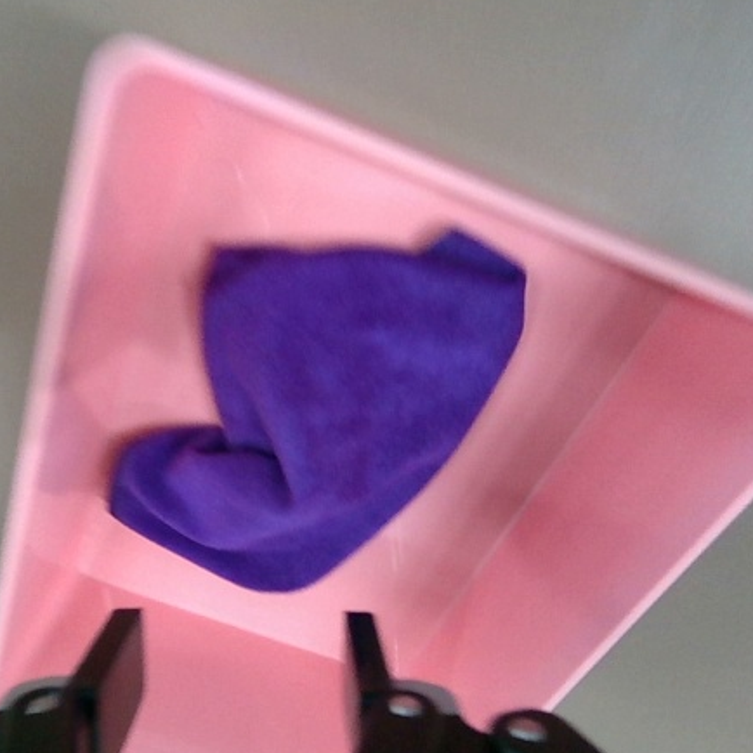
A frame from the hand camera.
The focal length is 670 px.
How big is the sideways gap from the hand to the pink bin @ (660, 391), and which way, in mm? Answer in JSON. Positive means right. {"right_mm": 168}
Lining up with the cloth @ (354, 358) — what's the left/right and up/down move for the gripper, in mm? Answer in JSON. Positive means right and down. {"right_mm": 39, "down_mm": -64}
In the gripper frame, where vertically is the pink bin @ (660, 391) compared with the gripper's line of pointing, in mm? Answer in JSON. Count down as positive. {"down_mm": -51}
How far does the hand need to go straight ahead to be even with the pink bin @ (660, 391), in mm? Answer in JSON. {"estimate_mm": 124}
